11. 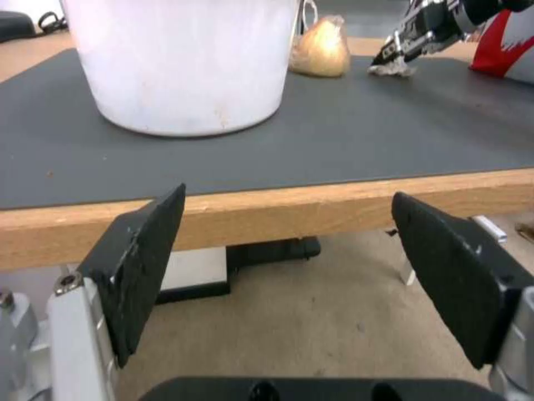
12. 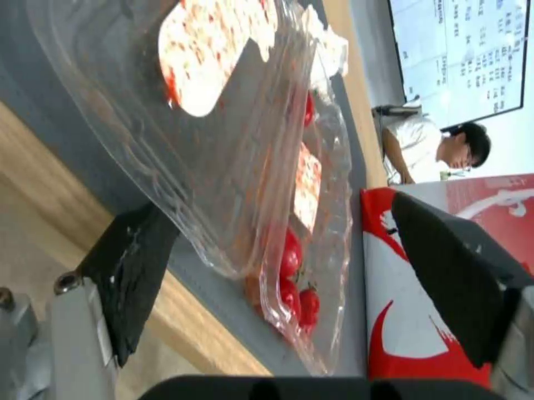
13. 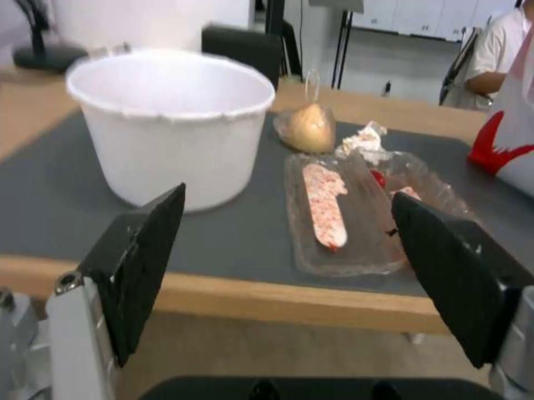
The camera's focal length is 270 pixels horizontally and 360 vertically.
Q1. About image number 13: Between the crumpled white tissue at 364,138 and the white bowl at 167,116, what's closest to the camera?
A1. Pretty sure it's the white bowl.

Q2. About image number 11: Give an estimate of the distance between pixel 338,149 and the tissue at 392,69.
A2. Around 0.260 m.

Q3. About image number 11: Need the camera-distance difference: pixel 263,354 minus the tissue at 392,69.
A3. Pixel 263,354 is farther by 0.534 m.

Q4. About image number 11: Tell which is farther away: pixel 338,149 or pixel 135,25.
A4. I think pixel 338,149.

